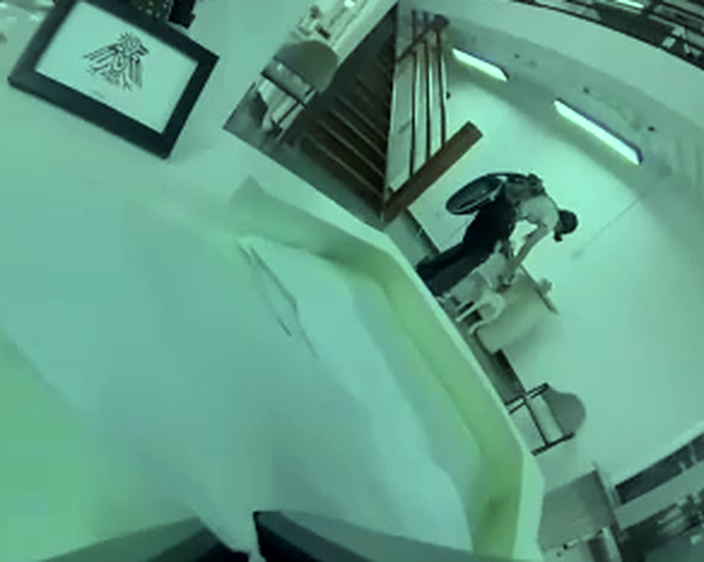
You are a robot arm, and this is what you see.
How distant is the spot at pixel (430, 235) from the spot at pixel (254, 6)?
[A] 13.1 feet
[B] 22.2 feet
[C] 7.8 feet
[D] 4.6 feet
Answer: [A]
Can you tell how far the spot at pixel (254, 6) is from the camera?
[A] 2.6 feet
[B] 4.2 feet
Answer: [A]
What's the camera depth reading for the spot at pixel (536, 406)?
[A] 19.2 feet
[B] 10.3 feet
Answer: [B]
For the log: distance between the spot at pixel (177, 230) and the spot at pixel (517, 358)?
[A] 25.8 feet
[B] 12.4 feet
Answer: [B]
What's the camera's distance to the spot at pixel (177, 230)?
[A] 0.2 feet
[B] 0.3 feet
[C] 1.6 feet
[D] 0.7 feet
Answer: [D]
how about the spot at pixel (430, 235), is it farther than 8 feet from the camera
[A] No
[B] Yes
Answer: [B]
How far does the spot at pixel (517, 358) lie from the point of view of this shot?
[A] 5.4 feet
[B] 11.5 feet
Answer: [B]
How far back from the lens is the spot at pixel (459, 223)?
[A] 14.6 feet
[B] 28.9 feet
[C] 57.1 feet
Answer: [A]
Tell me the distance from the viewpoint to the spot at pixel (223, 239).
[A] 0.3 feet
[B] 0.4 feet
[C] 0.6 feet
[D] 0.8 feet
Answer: [D]
